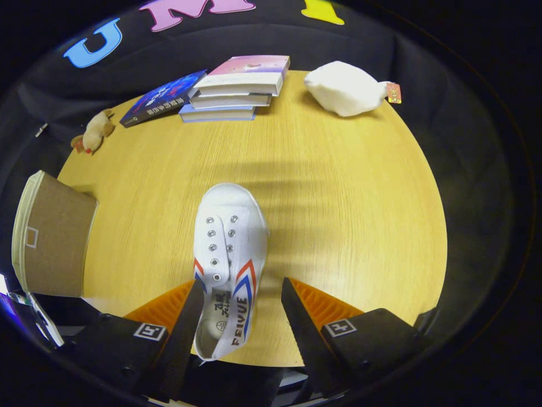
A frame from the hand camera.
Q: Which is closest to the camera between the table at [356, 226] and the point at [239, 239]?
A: The point at [239, 239]
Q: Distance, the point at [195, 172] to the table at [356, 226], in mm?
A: 261 mm
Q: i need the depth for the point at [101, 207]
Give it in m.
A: 0.277 m
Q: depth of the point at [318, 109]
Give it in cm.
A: 33.2 cm
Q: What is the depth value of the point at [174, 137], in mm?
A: 333 mm
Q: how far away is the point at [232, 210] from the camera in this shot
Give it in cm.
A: 20.1 cm
